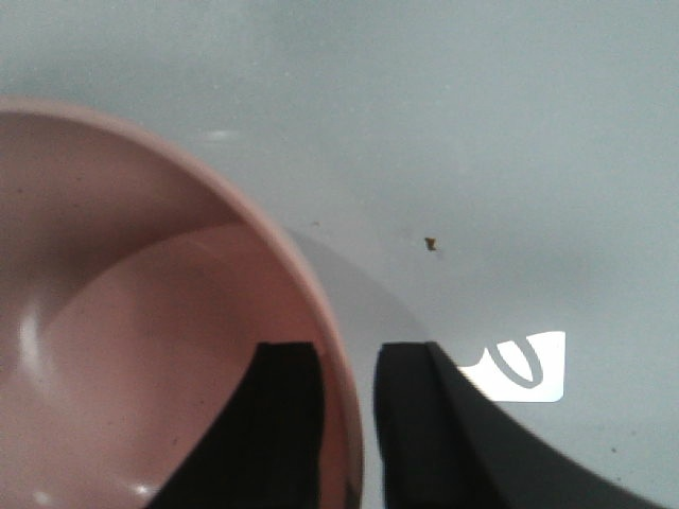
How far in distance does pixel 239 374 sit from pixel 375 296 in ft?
0.154

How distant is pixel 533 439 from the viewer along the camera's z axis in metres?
0.074

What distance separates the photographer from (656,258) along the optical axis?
15.0cm

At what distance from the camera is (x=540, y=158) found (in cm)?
15.0

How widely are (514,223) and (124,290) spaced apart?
0.118m

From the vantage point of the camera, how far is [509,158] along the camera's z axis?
0.151 m

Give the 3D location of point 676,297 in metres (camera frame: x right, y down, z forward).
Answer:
(0.097, 0.016, 0.150)

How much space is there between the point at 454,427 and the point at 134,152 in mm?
96

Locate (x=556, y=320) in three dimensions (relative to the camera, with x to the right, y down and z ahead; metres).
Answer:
(0.065, 0.023, 0.155)

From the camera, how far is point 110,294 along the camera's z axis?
159mm

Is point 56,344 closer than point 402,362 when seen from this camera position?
No

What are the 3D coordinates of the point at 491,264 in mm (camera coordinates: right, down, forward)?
(46, 7, 155)

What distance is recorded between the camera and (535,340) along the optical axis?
6.18 inches

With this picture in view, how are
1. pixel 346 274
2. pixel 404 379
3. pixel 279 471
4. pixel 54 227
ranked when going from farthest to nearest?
pixel 346 274, pixel 54 227, pixel 404 379, pixel 279 471

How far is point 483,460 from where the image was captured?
0.223 feet

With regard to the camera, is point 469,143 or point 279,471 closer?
point 279,471

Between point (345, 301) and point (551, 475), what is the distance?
99 mm

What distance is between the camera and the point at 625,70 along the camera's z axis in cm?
14.4

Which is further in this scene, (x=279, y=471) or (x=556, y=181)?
(x=556, y=181)

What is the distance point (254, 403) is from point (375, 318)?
0.268 ft

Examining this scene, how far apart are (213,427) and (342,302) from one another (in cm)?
8.4

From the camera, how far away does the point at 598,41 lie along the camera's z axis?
0.471ft

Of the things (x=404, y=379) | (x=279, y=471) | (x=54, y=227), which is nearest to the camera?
(x=279, y=471)
